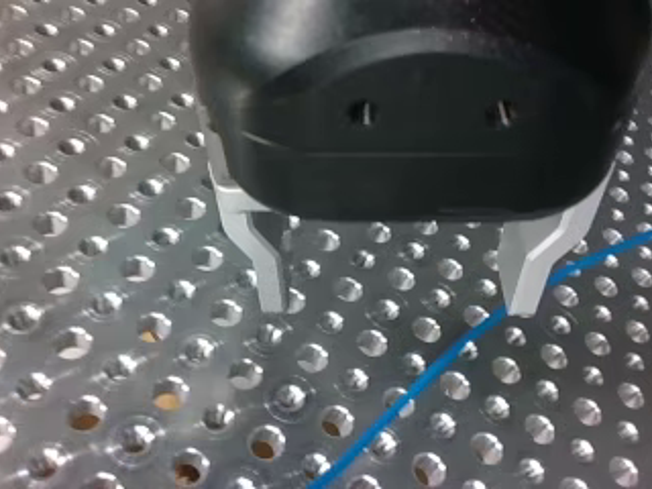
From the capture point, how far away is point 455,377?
186mm

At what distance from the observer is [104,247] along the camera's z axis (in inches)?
7.26

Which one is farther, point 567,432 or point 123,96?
point 123,96

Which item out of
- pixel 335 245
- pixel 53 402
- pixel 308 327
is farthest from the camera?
pixel 335 245

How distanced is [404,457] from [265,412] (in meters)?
0.040

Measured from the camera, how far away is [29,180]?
0.192 meters

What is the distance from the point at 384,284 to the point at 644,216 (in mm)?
132

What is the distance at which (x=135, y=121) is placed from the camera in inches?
8.56

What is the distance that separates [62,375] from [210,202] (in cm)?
7.1

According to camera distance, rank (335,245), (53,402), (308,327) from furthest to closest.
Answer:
(335,245) > (308,327) > (53,402)

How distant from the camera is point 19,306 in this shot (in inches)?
6.54

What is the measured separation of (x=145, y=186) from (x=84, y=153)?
0.022 metres

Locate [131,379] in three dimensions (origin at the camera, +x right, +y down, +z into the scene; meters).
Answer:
(-0.050, 0.035, 0.161)

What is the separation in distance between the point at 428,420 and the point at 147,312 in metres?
0.085

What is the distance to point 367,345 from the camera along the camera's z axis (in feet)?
0.609

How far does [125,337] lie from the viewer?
0.168 metres

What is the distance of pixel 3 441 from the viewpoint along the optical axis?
0.476ft

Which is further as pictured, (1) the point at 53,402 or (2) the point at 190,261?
(2) the point at 190,261

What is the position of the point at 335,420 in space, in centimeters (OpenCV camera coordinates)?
(0.3, 4.9, 16.9)

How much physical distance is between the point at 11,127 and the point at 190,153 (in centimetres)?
5.5

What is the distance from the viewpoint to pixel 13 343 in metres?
0.160

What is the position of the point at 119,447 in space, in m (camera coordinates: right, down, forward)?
(-0.050, 0.049, 0.151)

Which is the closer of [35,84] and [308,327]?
[308,327]
